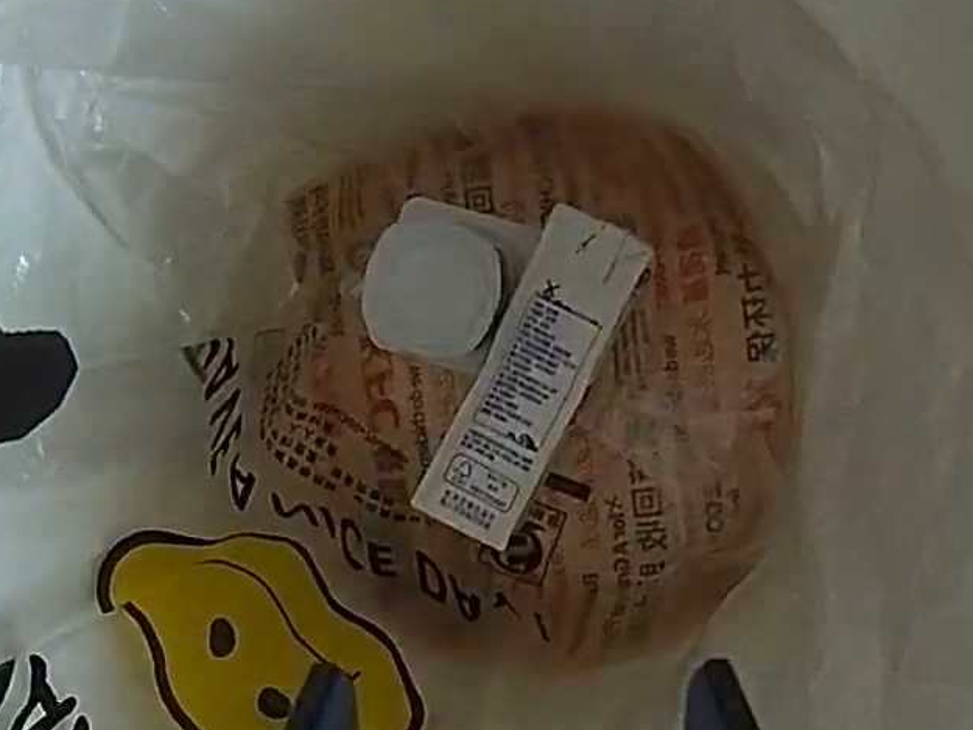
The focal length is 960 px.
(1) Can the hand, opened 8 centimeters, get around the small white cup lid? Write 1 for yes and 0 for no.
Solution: 1
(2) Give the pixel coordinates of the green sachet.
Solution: not in frame
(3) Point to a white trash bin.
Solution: (919,66)
